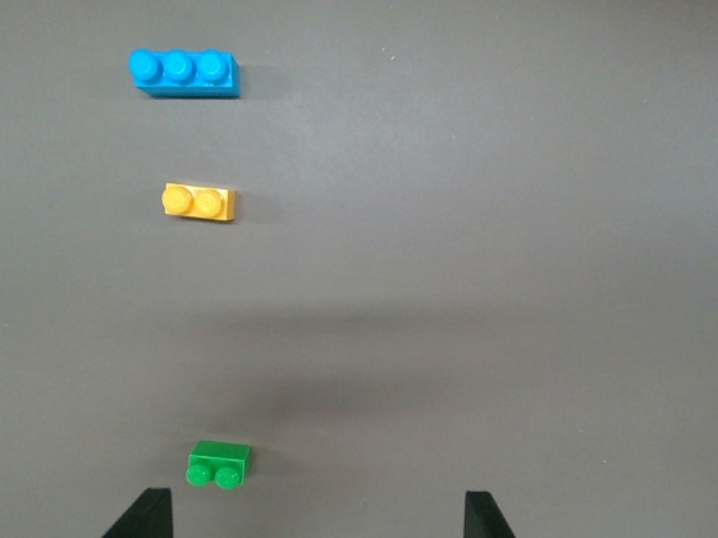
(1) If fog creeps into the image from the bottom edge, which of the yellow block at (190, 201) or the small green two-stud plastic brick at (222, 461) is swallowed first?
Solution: the small green two-stud plastic brick
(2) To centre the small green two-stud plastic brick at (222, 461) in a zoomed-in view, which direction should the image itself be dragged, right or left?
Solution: right
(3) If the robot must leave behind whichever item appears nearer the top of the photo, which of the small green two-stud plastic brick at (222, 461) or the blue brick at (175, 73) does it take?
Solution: the small green two-stud plastic brick
